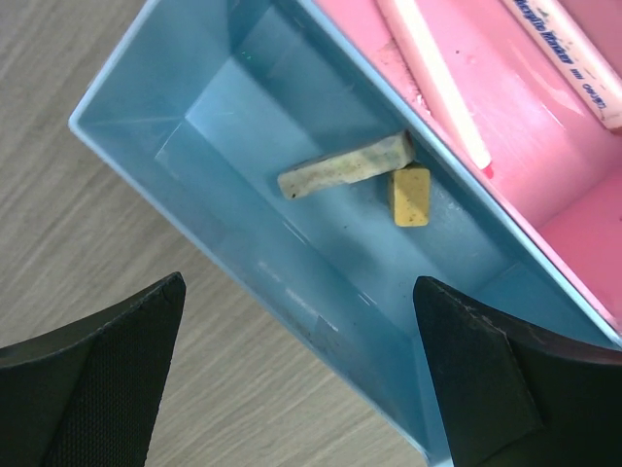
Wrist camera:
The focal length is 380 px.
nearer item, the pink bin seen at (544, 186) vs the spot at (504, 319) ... spot at (504, 319)
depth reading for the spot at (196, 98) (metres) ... 0.173
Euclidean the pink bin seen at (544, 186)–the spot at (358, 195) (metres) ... 0.085
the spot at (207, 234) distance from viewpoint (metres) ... 0.128
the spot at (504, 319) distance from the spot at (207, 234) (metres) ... 0.093
